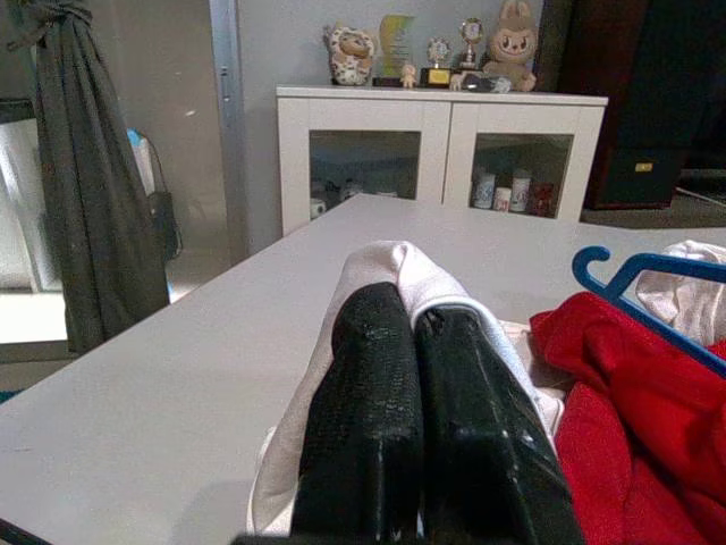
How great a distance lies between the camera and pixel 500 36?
1.25m

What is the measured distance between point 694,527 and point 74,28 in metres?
1.34

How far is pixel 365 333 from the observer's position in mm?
71

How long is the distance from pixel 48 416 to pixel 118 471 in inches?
3.24

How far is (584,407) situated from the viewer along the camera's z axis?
26.4 centimetres

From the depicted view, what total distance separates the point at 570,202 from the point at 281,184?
71.5 cm

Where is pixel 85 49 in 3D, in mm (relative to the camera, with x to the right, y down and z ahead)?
(-654, -519, 1056)

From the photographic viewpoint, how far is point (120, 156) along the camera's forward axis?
3.743 feet

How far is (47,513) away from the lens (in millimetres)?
236

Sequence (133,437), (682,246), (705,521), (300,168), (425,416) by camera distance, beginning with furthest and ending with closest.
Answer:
(300,168) > (682,246) > (133,437) > (705,521) > (425,416)

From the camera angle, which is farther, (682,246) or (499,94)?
(499,94)

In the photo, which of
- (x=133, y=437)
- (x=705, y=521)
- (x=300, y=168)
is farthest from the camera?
(x=300, y=168)

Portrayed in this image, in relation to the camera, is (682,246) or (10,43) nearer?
(682,246)

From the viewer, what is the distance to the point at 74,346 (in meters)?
1.31

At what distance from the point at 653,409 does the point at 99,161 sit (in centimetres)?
124.2

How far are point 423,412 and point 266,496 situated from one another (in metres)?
0.06

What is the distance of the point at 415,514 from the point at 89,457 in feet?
0.92

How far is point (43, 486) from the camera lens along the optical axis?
0.821ft

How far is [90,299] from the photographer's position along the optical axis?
4.103 feet

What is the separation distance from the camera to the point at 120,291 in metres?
1.27

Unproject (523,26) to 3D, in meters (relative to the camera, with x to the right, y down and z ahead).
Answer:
(0.433, -0.680, 1.258)

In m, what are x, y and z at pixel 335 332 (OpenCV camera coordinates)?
(-0.006, 0.010, 0.079)

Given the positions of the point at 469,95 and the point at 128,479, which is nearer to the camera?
the point at 128,479
